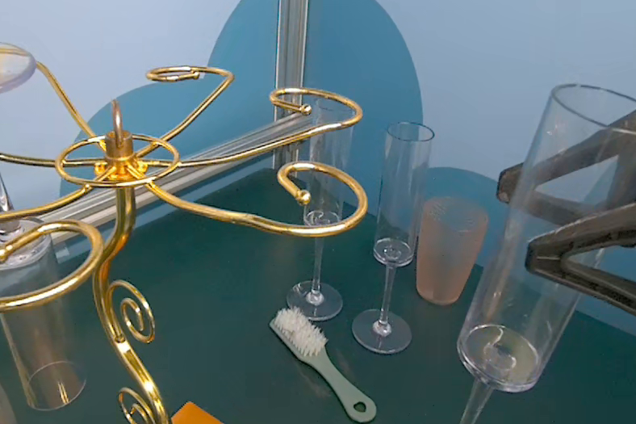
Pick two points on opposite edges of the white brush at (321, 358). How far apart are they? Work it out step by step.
True size ≈ 15.6 cm
Edges: (279, 311), (374, 418)
Size in pixels = sqrt((374 - 279)^2 + (418 - 311)^2) = 143 px
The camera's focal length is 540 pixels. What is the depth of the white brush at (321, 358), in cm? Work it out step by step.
Depth = focal length * true size / size in pixels = 540 * 15.6 / 143 = 58.9 cm
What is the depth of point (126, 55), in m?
0.687
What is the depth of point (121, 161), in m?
0.266
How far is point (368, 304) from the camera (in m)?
0.687
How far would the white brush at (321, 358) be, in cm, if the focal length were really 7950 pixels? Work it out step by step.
Depth = focal length * true size / size in pixels = 7950 * 15.6 / 143 = 867.3 cm
